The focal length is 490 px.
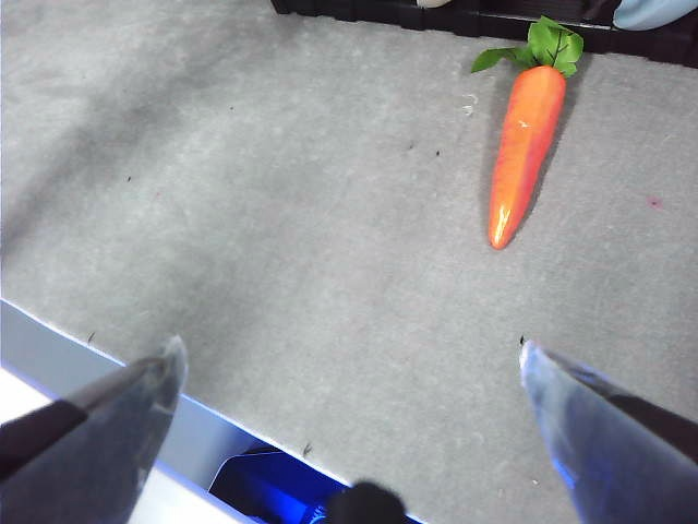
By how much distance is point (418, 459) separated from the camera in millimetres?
317

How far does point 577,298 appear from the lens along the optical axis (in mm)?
330

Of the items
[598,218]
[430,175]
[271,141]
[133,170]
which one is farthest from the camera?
[133,170]

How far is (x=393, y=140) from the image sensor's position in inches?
16.51

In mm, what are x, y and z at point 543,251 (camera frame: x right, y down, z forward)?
(131, -6, 348)

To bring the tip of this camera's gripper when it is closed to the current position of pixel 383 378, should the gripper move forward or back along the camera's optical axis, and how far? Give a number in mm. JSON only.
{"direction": "forward", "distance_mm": 210}

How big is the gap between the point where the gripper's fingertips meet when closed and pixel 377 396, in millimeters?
217

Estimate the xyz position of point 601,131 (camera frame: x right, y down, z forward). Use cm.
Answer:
(18.3, -9.7, 37.2)

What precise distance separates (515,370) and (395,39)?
32.1 centimetres

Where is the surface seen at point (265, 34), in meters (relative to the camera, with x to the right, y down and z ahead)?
(-0.096, -0.237, 0.517)

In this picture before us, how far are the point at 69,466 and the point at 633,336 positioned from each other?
31.9 centimetres

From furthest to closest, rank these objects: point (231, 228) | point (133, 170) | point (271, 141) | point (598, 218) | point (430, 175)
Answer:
point (133, 170), point (271, 141), point (231, 228), point (430, 175), point (598, 218)

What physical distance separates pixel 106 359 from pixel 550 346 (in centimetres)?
34.6

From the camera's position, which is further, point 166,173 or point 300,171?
point 166,173

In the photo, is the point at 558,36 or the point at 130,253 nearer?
the point at 558,36

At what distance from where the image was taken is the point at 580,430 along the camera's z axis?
0.349 ft

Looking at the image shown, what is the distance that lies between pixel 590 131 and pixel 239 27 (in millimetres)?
374

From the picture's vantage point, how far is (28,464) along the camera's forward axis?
0.07m

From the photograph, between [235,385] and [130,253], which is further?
[130,253]

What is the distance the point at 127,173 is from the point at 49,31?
0.993 feet

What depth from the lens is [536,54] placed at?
14.97 inches

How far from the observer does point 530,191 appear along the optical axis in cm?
35.3

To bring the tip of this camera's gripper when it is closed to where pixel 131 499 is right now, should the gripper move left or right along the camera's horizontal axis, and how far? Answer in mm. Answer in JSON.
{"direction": "left", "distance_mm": 48}

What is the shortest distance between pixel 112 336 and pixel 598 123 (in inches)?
16.76

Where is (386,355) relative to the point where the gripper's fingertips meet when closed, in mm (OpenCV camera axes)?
(21, 42, 215)

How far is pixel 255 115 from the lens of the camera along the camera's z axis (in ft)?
1.56

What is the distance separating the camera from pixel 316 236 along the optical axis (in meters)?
0.40
